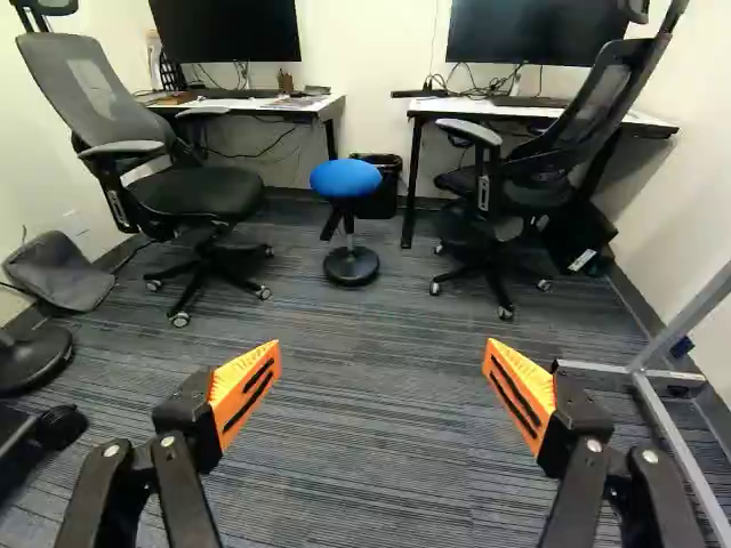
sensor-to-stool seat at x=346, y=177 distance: 1.11 m
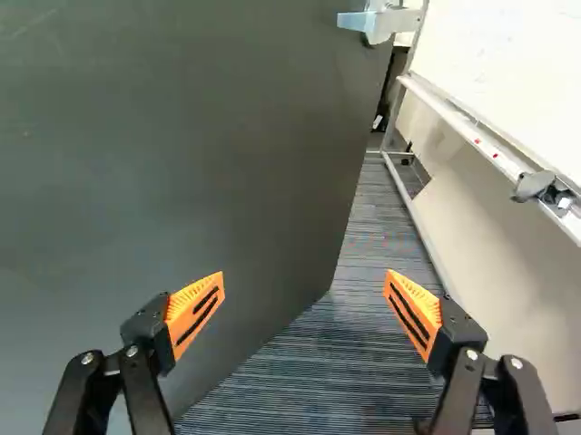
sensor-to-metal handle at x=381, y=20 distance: 0.30 m
